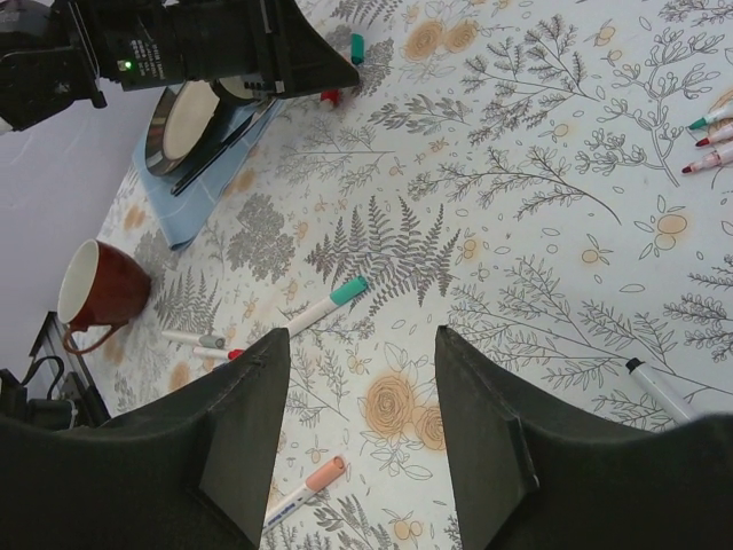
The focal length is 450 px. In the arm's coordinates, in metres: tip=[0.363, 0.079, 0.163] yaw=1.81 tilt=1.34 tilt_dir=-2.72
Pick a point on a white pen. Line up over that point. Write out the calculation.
White pen: pixel (643, 372)
Going straight down, the gripper lands at: (525, 394)
Error right in the picture ≈ 0.062 m
Error up in the picture ≈ 0.004 m
Picture right, in the arm's axes = (cos(yaw), sin(yaw)) = (cos(1.81), sin(1.81)) = (-0.237, 0.972)
Picture up, in the arm's axes = (-sin(yaw), cos(yaw)) = (-0.972, -0.237)
Move = error right × picture right + error up × picture up = 0.062 × (-0.237, 0.972) + 0.004 × (-0.972, -0.237) = (-0.019, 0.059) m
New position = tip + move = (0.363, 0.079) + (-0.019, 0.059) = (0.344, 0.138) m
Length of the move = √((-0.019)² + 0.059²) = 0.062 m
Lined up to begin with (within 0.02 m)? 0.062 ≥ 0.02, so no
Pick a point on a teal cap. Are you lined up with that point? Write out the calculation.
Teal cap: pixel (355, 287)
Going straight down, the gripper lands at: (525, 394)
Error right in the picture ≈ -0.120 m
Error up in the picture ≈ 0.094 m
Picture right, in the arm's axes = (cos(yaw), sin(yaw)) = (cos(1.81), sin(1.81)) = (-0.237, 0.972)
Picture up, in the arm's axes = (-sin(yaw), cos(yaw)) = (-0.972, -0.237)
Move = error right × picture right + error up × picture up = -0.120 × (-0.237, 0.972) + 0.094 × (-0.972, -0.237) = (-0.063, -0.139) m
New position = tip + move = (0.363, 0.079) + (-0.063, -0.139) = (0.300, -0.060) m
Length of the move = √((-0.063)² + (-0.139)²) = 0.153 m
Lined up (within 0.02 m)? 0.153 ≥ 0.02, so no
